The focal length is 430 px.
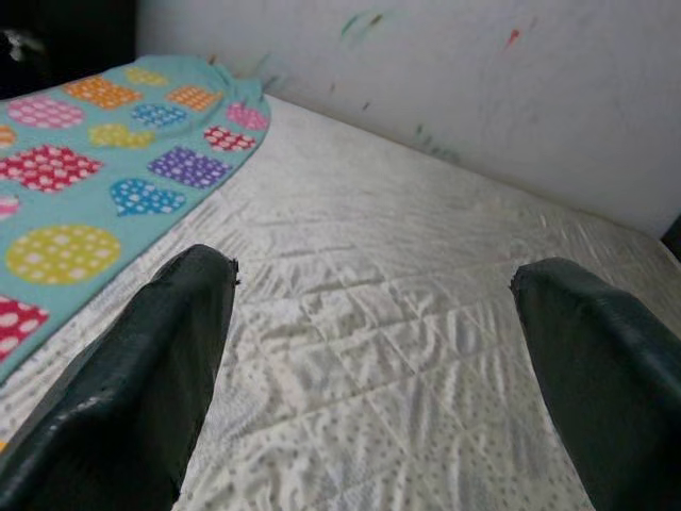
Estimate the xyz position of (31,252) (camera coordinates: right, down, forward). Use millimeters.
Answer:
(-424, 0, 587)

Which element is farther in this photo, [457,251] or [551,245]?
[551,245]

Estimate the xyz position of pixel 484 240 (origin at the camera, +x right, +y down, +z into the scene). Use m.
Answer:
(0.341, -0.029, 1.016)

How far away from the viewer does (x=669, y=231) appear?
1324 millimetres

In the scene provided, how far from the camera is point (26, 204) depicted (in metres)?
0.659

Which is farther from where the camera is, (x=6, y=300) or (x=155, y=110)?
(x=155, y=110)

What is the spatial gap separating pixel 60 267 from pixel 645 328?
66.9 centimetres

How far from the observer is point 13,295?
0.527 meters

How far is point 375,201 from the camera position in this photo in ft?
3.302

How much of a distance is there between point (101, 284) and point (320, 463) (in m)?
0.371

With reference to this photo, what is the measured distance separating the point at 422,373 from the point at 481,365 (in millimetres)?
111

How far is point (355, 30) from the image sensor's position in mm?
1271

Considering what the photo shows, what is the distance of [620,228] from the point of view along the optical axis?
1.331 meters

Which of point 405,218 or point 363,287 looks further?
point 405,218

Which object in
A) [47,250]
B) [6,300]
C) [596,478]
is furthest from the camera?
[47,250]

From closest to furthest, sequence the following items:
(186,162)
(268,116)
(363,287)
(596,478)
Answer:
1. (596,478)
2. (363,287)
3. (186,162)
4. (268,116)

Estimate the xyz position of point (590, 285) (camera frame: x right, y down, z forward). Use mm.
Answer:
(46, 6, 79)

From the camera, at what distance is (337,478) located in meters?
0.463

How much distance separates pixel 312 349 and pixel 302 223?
31.3 cm

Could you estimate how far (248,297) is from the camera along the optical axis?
2.100ft

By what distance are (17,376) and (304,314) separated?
34.8cm

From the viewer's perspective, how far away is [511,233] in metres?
1.085

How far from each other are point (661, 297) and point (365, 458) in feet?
3.084
